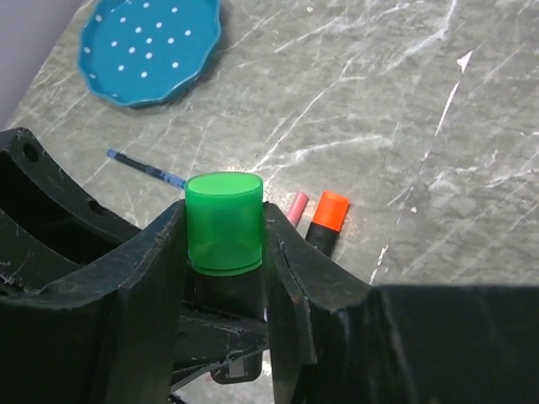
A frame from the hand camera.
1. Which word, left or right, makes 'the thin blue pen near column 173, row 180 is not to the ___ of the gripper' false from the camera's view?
left
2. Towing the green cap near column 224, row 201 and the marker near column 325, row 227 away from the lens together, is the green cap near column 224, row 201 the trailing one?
yes
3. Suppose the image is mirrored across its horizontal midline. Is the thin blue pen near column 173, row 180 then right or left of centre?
left
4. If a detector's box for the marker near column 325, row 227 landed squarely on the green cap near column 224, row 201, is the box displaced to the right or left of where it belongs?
left
